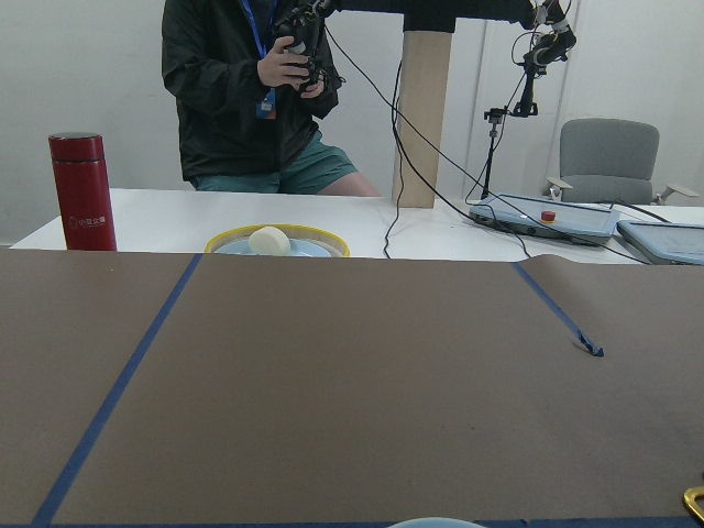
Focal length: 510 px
Tell me which of point (646, 180) and point (206, 89) sits nearer to the lens. -> Point (206, 89)
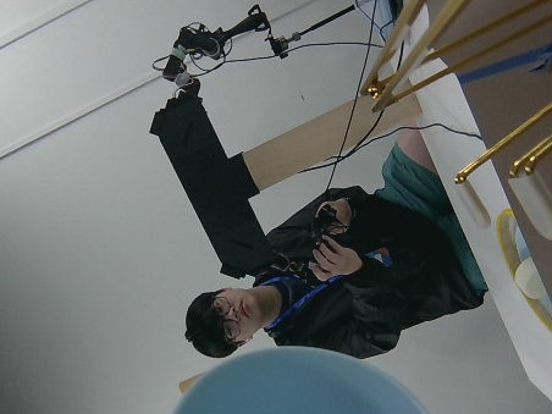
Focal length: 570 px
Tell me which of point (45, 299) and point (550, 376) sits nearer to the lens. -> Point (550, 376)
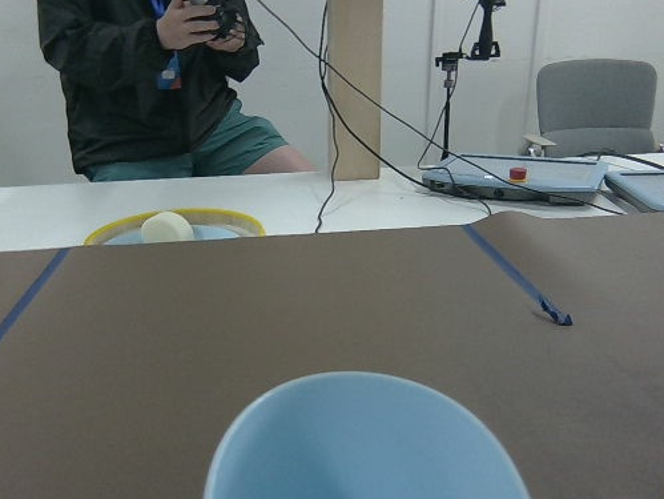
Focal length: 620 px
Tell me which of point (461, 244) and point (230, 358) sits nearer to the lens. -> Point (230, 358)
